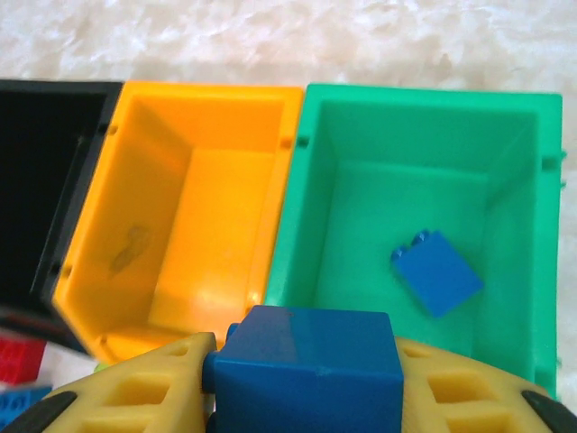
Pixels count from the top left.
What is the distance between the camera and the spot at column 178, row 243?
27.3 centimetres

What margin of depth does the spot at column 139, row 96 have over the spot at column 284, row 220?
4.7 centimetres

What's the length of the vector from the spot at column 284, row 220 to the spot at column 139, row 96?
12.9 centimetres

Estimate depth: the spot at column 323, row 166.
21.1 centimetres

